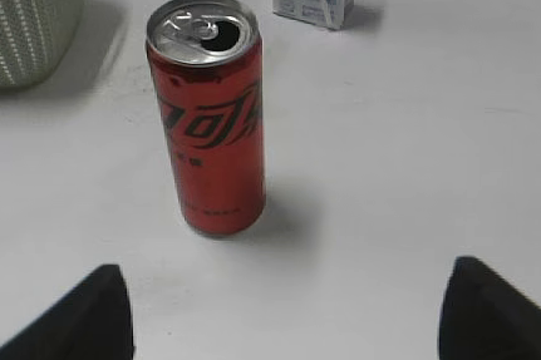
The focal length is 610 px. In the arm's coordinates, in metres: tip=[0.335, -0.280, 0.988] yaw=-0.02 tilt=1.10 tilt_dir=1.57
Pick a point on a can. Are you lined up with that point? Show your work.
Can: pixel (202, 37)
Spot straight below the gripper: below the picture
Offset right in the picture ≈ -0.037 m
Offset up in the picture ≈ 0.171 m
Picture right, in the arm's axes = (cos(yaw), sin(yaw)) = (cos(-0.02), sin(-0.02)) = (1.000, -0.020)
Picture up, in the arm's axes = (-sin(yaw), cos(yaw)) = (0.020, 1.000)
Move = offset right × picture right + offset up × picture up = -0.037 × (1.000, -0.020) + 0.171 × (0.020, 1.000) = (-0.034, 0.172) m
Target = tip + move = (0.335, -0.280) + (-0.034, 0.172) = (0.301, -0.108) m
Length of the move = √((-0.034)² + 0.172²) = 0.175 m
Lined up (within 0.02 m)? 0.175 ≥ 0.02, so no
